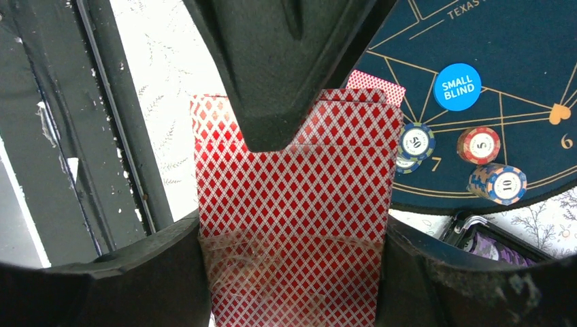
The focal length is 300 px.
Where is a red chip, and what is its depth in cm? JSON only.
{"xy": [477, 142], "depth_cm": 31.5}
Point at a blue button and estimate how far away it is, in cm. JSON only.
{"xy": [457, 82], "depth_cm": 31.4}
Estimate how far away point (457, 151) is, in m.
0.328
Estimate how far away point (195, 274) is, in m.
0.098
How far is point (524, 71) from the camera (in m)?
0.318
